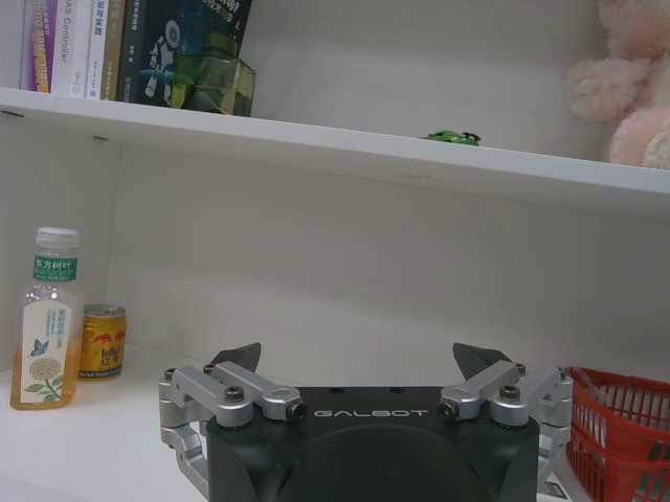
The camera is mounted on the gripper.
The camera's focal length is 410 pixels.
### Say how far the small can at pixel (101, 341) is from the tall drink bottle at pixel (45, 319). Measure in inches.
About 3.9 in.

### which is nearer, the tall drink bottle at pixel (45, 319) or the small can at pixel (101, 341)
The tall drink bottle is closer.

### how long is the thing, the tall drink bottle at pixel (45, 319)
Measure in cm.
20.4 cm, roughly.

